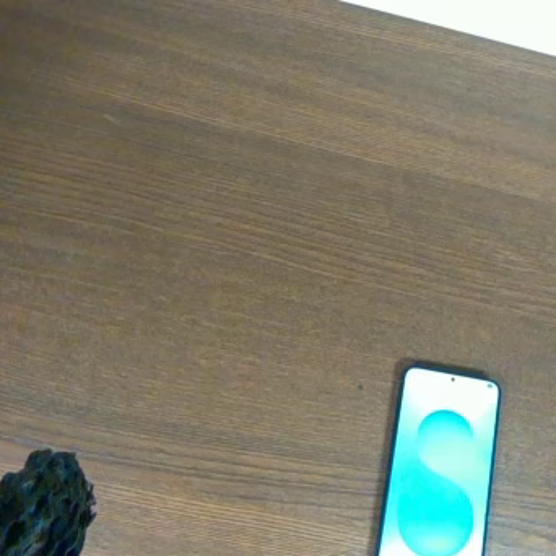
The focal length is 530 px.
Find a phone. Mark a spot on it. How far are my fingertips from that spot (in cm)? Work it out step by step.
Where the fingertips would meet: pixel (335, 480), depth: about 9.5 cm
Phone: pixel (446, 425), depth: about 38.7 cm
Forward = object depth - fingertip depth = 38.7 - 9.5 = 29.2 cm
Right of the fingertips: about 7.8 cm
Down from the fingertips: about 6.3 cm
Distance = sqrt(forward^2 + right^2 + down^2) = sqrt(29.2^2 + 7.8^2 + 6.3^2) = 30.9 cm
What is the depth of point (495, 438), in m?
0.39
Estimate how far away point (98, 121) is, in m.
0.42
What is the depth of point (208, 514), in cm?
36.1
